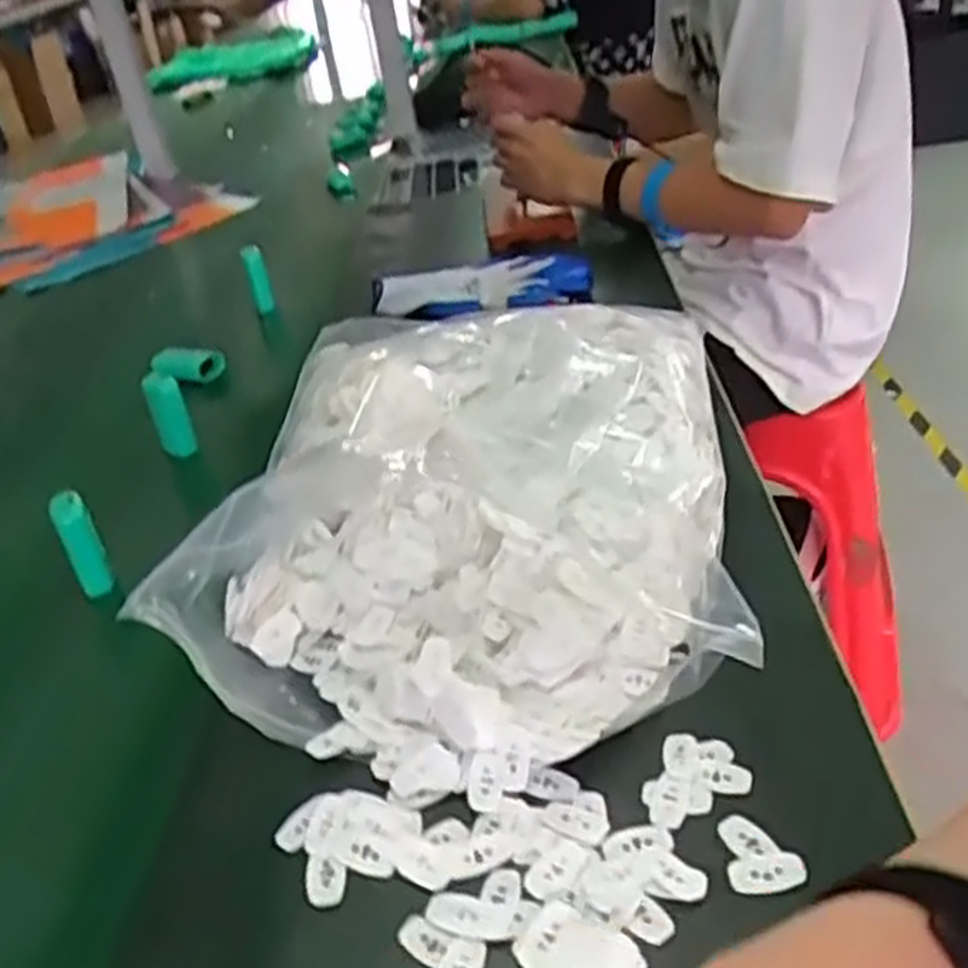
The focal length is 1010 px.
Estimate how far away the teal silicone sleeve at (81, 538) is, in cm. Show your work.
Edges: (58, 492), (105, 596)
Physical size ≈ 7.7 cm
Size in pixels = √((105 - 58)² + (596 - 492)²) = 114 px
Distance from the camera = focal length × physical size / size in pixels = 1010 × 7.7 / 114 = 68.2 cm
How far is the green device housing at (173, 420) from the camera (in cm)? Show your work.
Edges: (153, 371), (185, 458)
Physical size ≈ 7.6 cm
Size in pixels = √((185 - 153)² + (458 - 371)²) = 93 px
Distance from the camera = focal length × physical size / size in pixels = 1010 × 7.6 / 93 = 82.5 cm
